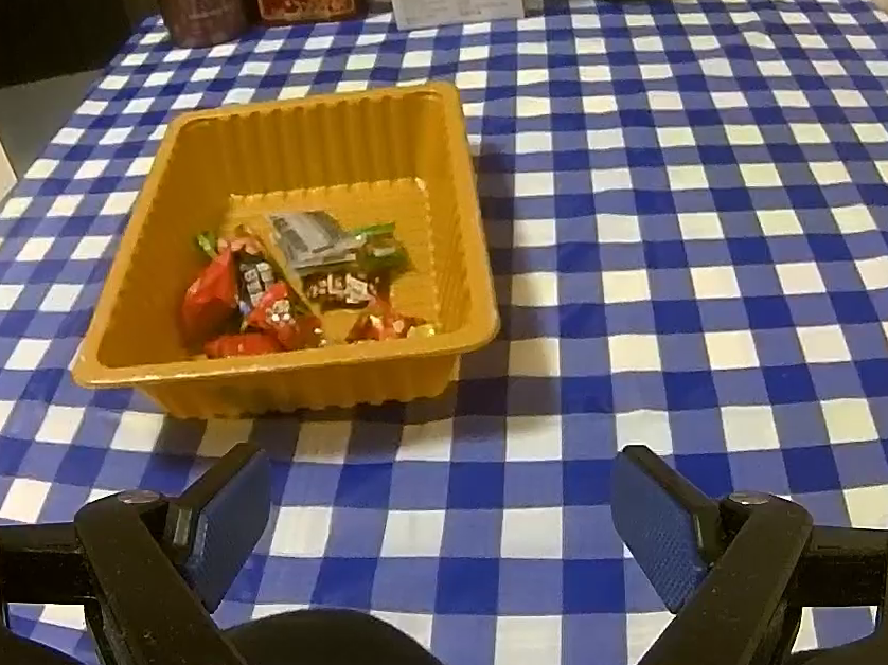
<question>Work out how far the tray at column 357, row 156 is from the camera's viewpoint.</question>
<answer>Roughly 57.7 cm.</answer>
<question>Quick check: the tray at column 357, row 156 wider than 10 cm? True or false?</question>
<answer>True.</answer>
